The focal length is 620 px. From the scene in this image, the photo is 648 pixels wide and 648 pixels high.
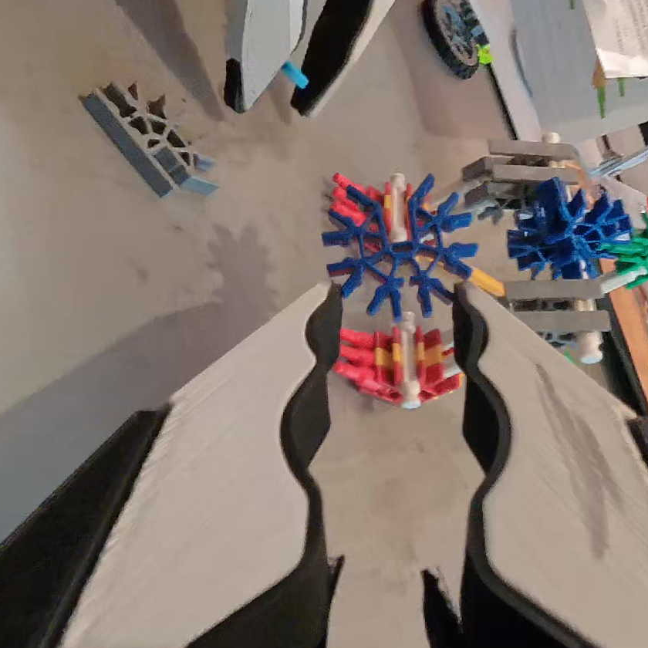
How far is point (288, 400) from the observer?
98 millimetres

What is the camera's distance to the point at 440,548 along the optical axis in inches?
8.08

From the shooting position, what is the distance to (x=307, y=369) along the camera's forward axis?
0.104 metres

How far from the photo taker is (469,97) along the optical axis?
344 millimetres

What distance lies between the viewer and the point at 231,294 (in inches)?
7.09

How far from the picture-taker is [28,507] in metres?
0.127

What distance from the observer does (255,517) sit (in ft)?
0.256

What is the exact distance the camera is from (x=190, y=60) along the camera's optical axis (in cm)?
19.9

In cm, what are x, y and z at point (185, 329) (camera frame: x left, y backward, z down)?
(3.3, -16.5, 0.3)

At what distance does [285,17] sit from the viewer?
0.172 metres
